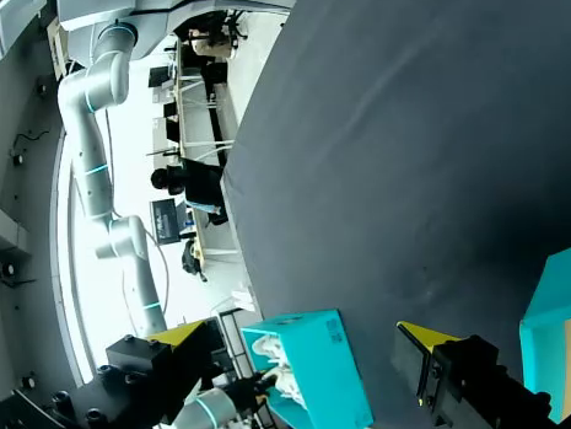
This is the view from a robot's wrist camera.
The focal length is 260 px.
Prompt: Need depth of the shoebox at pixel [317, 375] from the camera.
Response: Roughly 437 mm.

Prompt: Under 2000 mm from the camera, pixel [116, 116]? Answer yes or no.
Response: No.

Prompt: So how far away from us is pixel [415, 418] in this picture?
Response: Roughly 319 mm.

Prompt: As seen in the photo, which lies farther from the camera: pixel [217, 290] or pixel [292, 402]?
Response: Pixel [217, 290].

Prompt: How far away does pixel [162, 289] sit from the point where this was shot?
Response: Roughly 2897 mm.

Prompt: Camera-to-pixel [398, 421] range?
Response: Roughly 359 mm.

